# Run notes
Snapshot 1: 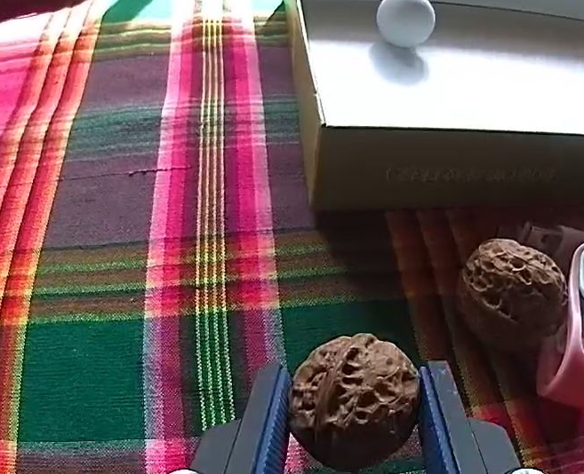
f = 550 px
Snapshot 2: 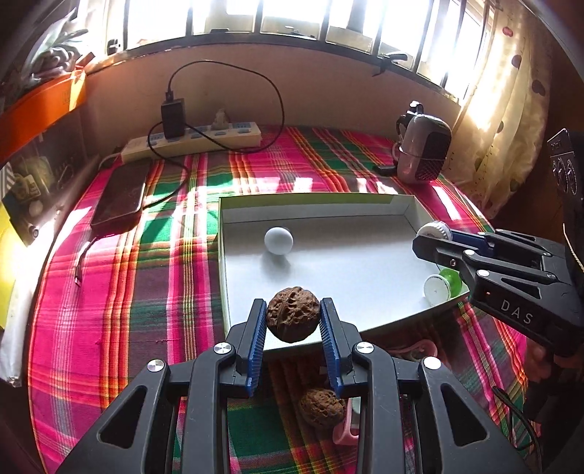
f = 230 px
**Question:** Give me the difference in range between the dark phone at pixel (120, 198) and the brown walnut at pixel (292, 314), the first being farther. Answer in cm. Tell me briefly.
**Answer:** About 11.4 cm.

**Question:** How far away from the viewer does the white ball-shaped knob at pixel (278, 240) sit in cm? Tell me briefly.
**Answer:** Estimated at 19.9 cm.

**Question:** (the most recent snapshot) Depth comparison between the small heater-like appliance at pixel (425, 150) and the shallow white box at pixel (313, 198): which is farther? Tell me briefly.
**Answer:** The small heater-like appliance is the farther one.

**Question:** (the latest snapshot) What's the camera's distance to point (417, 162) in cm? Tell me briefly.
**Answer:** Close to 31.3 cm.

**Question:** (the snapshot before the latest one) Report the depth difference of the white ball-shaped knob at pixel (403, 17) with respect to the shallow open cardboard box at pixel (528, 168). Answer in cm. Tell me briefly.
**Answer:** 6.0 cm.

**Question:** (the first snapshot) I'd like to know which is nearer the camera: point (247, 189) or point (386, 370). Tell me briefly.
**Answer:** Point (386, 370) is closer to the camera.

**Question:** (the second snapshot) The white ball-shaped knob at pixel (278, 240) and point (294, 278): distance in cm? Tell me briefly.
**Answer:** My estimate is 3.7 cm.

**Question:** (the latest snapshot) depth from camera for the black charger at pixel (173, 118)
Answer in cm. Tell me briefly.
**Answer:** Depth: 29.5 cm.

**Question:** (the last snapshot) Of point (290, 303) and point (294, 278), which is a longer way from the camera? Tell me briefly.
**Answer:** Looks like point (294, 278).

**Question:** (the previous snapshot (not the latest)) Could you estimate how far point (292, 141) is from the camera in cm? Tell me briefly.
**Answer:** Around 19.7 cm.

